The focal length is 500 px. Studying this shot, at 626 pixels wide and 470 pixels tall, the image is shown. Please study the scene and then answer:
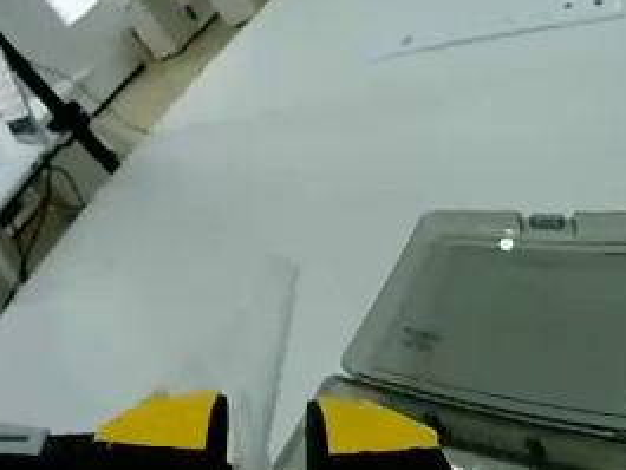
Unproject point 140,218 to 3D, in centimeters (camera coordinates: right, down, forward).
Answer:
(-21.9, -1.8, 61.0)

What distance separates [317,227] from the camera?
41.0 cm

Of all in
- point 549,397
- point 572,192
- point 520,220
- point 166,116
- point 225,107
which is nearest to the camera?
point 549,397

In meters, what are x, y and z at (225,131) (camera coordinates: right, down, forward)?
(-0.116, -0.137, 0.645)

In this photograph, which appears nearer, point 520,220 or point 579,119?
point 520,220

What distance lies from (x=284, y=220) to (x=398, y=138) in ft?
0.406

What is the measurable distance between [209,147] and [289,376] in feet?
1.320

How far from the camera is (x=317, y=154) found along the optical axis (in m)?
0.483

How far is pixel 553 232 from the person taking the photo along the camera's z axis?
0.251 metres

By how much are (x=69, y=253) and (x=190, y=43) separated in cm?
433.8

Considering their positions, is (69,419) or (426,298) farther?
(69,419)

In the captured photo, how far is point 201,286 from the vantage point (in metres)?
0.442

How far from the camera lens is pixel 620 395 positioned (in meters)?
0.177

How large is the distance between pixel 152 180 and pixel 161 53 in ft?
14.401

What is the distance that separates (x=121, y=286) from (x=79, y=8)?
482.0 centimetres

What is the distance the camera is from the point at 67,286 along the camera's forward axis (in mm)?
599

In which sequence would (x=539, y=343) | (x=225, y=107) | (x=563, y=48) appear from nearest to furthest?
1. (x=539, y=343)
2. (x=563, y=48)
3. (x=225, y=107)

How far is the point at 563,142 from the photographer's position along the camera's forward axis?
12.57 inches

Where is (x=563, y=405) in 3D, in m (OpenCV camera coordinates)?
(0.109, 0.076, 0.189)

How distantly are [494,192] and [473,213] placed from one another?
2.22 inches

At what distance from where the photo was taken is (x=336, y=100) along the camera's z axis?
1.758 ft

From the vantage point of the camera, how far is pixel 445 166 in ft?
1.229

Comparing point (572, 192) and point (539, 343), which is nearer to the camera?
point (539, 343)
